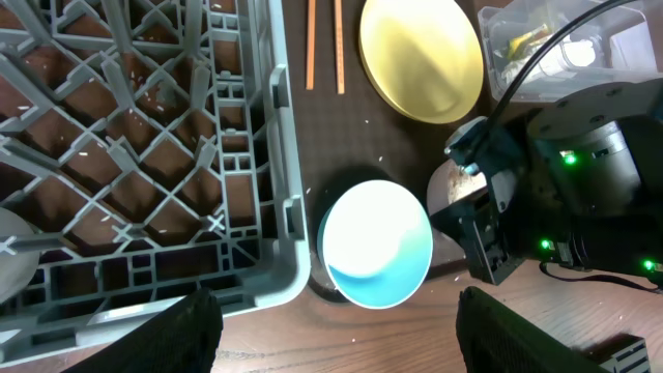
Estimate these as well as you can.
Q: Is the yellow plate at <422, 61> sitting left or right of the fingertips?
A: right
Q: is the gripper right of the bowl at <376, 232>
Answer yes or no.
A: no
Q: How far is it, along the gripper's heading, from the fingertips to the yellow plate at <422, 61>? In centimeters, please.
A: 38
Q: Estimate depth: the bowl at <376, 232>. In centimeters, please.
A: 36
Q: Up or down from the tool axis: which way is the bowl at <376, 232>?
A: down
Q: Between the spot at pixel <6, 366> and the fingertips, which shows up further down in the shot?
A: the spot at pixel <6, 366>
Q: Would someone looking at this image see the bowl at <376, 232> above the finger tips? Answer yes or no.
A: yes
